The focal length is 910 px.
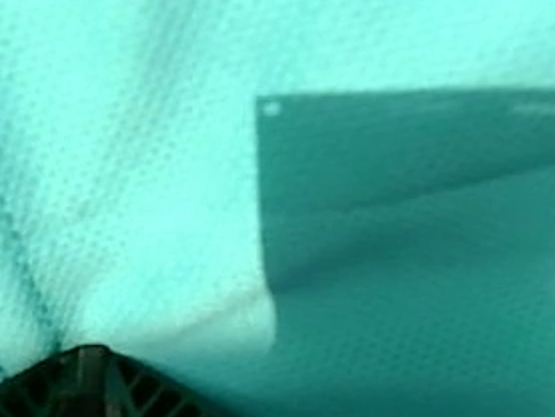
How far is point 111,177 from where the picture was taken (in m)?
0.12

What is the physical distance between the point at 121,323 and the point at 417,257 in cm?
4.2

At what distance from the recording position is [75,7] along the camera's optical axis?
11.0cm

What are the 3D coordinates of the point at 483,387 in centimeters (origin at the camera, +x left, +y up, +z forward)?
(-3.0, -2.6, 13.6)

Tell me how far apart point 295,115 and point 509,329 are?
1.77 inches

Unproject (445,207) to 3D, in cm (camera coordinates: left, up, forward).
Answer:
(-2.3, 0.0, 12.9)

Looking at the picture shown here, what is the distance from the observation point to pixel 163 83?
0.379 feet

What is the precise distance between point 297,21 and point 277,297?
0.124 ft

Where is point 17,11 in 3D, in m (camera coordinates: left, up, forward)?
(0.032, 0.024, 0.109)

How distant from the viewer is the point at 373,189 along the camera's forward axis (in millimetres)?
126

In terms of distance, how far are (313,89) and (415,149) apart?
0.02 m

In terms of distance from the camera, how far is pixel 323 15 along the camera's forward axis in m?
0.12

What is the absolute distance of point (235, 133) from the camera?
120mm

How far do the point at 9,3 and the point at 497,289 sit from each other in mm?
78

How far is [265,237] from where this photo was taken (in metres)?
0.12

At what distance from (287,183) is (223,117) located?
1.3 cm

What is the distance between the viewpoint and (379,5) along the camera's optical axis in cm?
11.8

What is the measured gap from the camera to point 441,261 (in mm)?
132
